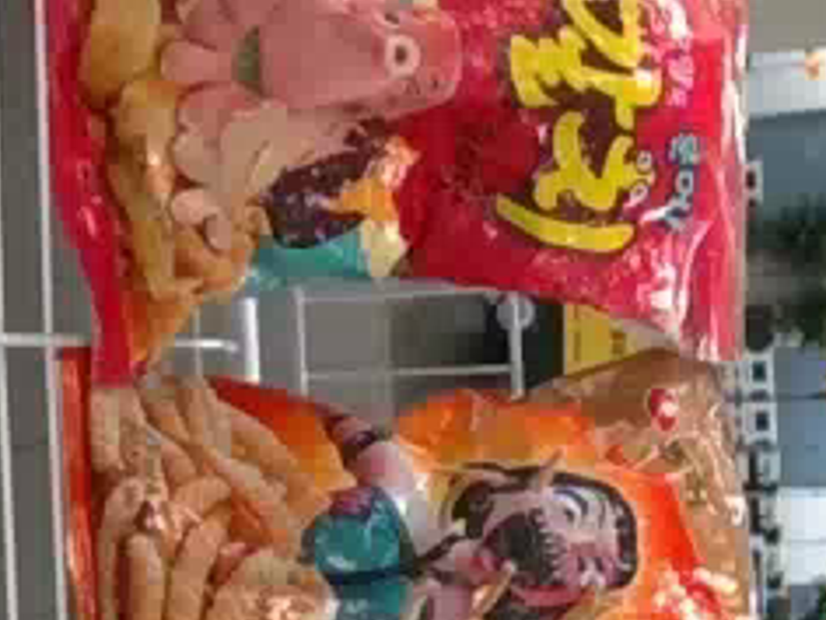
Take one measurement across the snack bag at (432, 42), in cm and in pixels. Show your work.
Actual size ≈ 21.2 cm
Edge pixels: (48, 54), (745, 34)
Size in pixels = √((745 − 48)² + (54 − 34)²) = 697 px
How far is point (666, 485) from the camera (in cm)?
42.0
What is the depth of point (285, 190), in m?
0.38
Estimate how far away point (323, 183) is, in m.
0.38
